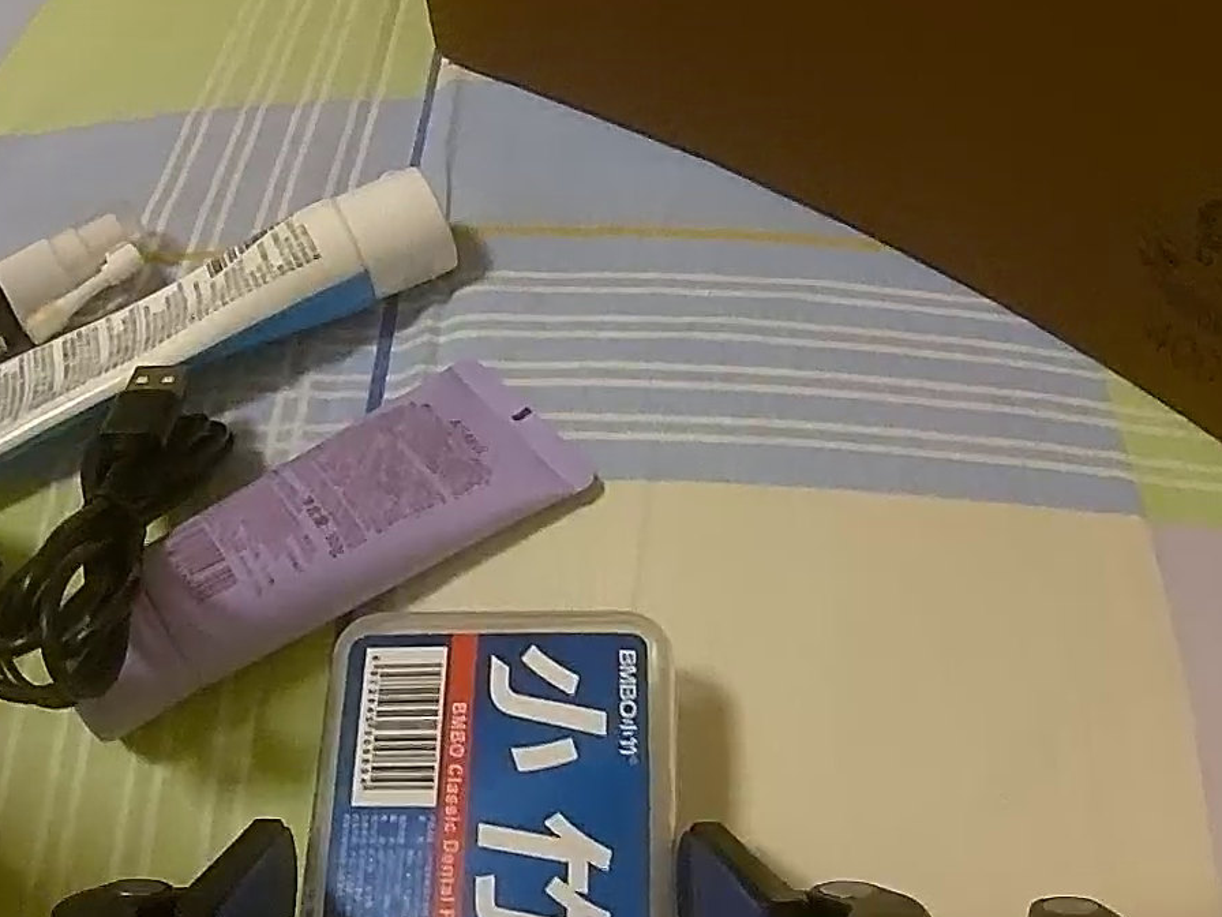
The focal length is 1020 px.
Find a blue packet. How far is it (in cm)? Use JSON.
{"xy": [490, 902], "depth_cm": 12.3}
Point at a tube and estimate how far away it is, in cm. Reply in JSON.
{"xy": [368, 243], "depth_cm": 21.8}
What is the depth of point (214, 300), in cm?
22.2
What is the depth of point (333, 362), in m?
0.231
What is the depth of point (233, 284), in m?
0.222
